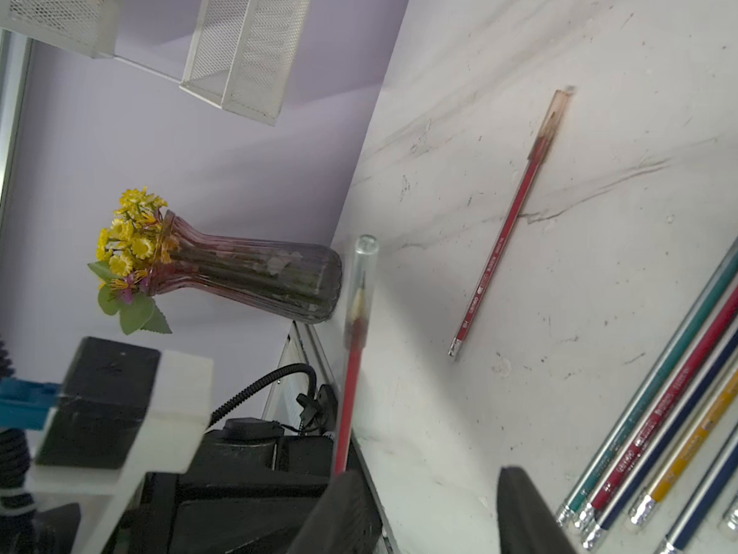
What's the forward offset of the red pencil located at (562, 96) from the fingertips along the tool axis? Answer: 23.6 cm
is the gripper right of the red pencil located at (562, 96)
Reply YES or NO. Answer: NO
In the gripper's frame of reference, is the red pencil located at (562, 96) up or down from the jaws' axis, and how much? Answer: 5.1 cm up
